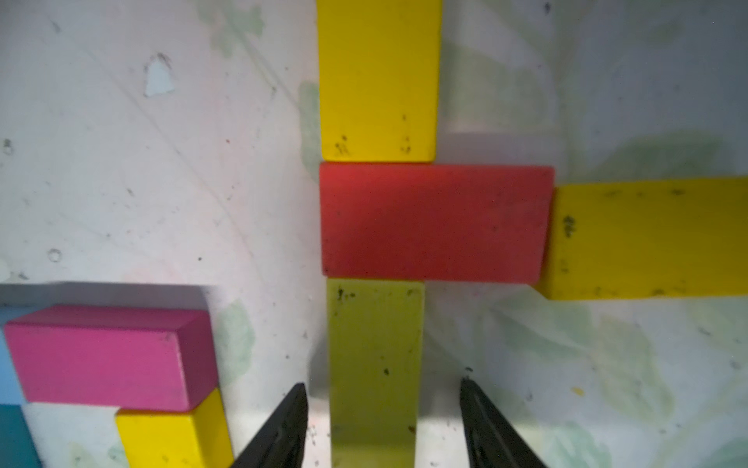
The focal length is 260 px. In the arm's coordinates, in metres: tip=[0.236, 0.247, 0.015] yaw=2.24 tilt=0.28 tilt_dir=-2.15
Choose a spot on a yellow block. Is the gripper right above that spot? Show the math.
Yellow block: at (374, 355)
Spot straight below the gripper: (376, 390)
Error right in the picture ≈ 0.000 m
Error up in the picture ≈ 0.021 m
Picture right, in the arm's axes = (cos(yaw), sin(yaw)) = (cos(2.24), sin(2.24)) = (-0.620, 0.784)
Picture up, in the arm's axes = (-sin(yaw), cos(yaw)) = (-0.784, -0.620)
Move = error right · picture right + error up · picture up = 0.000 · (-0.620, 0.784) + 0.021 · (-0.784, -0.620) = (-0.016, -0.013) m
Goal = tip + move = (0.236, 0.247) + (-0.016, -0.013) = (0.220, 0.234) m
Distance to move = √((-0.016)² + (-0.013)²) = 0.021 m
Lined up (within 0.02 m)? 0.021 ≥ 0.02, so no
